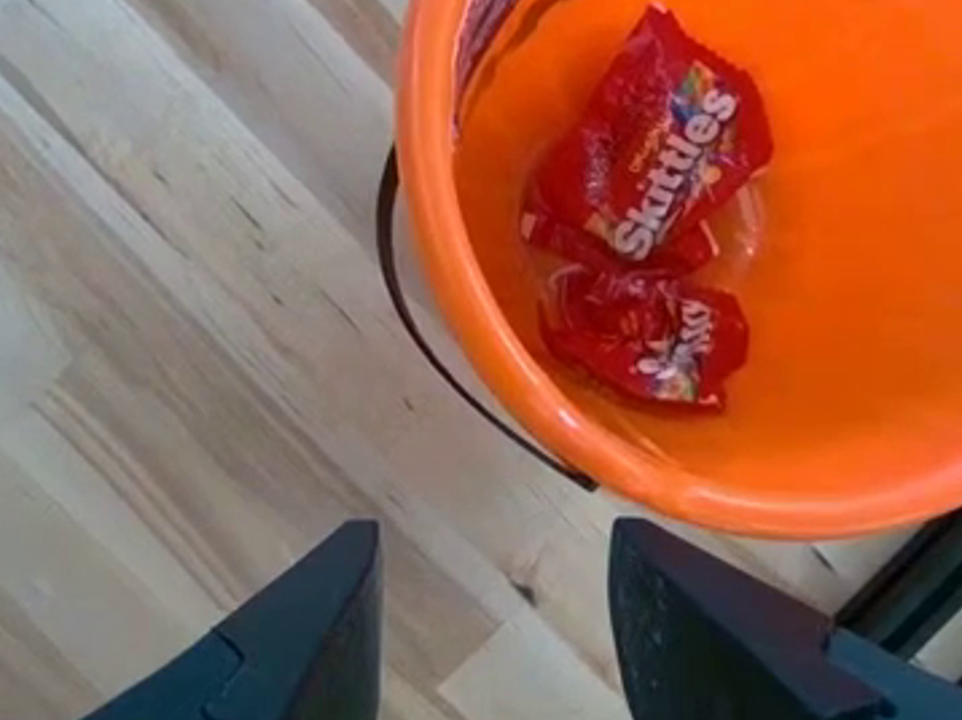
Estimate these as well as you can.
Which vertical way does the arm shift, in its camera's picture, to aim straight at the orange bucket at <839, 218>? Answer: Up, as the camera sees it.
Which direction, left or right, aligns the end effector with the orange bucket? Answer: Going by the photo, right.
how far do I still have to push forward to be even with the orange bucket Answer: Around 17.7 cm forward.
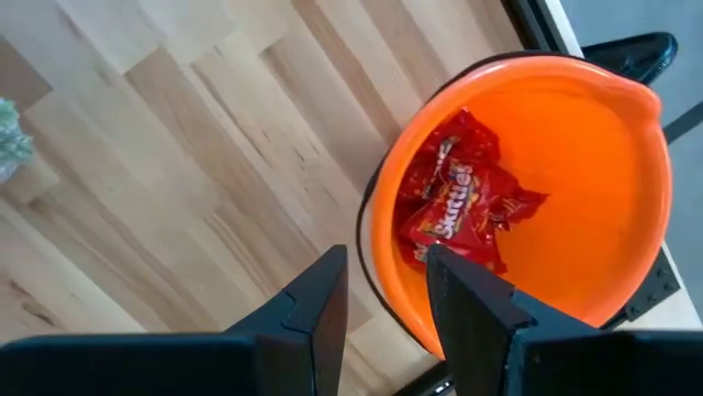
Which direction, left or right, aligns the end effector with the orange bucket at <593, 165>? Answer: Going by the photo, right.
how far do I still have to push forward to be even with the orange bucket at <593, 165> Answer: Around 12.5 cm forward.
